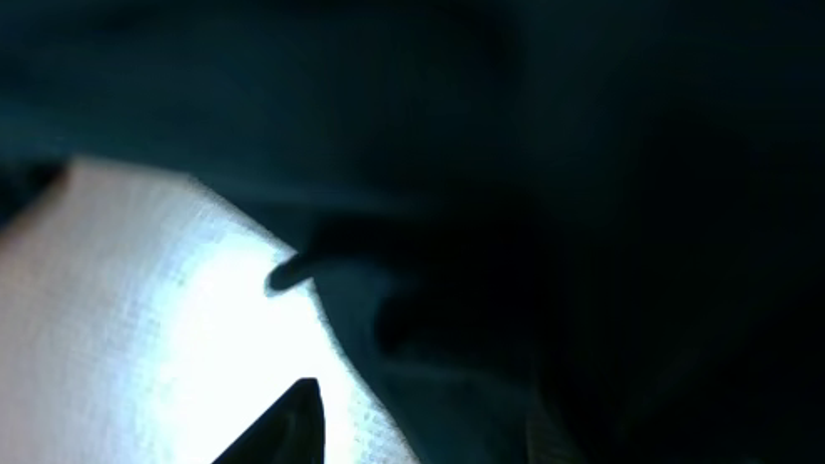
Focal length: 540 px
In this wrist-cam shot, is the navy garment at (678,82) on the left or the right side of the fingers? Right, judging by the image.
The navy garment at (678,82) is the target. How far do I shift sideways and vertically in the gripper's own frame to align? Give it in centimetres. The gripper should go 5.8 cm to the right and 4.9 cm up.
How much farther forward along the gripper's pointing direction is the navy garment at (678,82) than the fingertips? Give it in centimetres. Roughly 5.2 cm.
